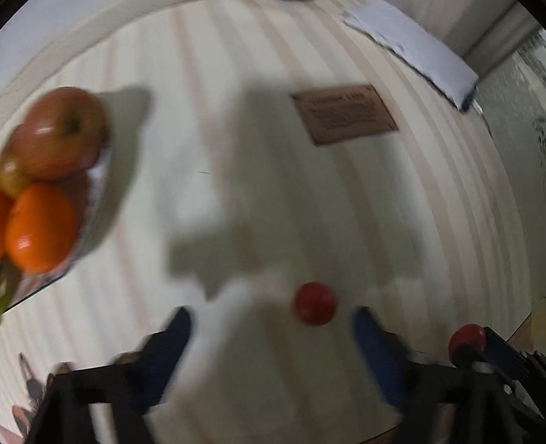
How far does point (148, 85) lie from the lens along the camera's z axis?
0.516ft

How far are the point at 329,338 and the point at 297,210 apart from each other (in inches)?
3.19

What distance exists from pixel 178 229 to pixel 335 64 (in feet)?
0.574

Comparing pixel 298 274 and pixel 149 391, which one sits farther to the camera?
pixel 298 274

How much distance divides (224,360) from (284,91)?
0.186 meters

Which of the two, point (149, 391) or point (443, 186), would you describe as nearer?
point (149, 391)

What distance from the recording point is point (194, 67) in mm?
160

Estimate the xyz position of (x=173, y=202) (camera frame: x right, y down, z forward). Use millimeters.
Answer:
(-63, -13, 142)

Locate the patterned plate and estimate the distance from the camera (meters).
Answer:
(91, 208), 0.114 meters

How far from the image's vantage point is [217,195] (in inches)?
5.66

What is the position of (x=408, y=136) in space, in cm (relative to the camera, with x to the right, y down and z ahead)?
(10.3, -6.8, 15.6)

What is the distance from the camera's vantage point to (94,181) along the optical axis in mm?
128

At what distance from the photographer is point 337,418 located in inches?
4.80

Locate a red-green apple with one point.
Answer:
(58, 138)

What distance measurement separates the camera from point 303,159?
0.149 m

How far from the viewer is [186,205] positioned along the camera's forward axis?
14.2 centimetres

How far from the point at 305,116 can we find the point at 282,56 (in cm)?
6.5

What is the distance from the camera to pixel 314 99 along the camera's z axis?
0.157 meters

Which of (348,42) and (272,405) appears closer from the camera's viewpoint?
(272,405)
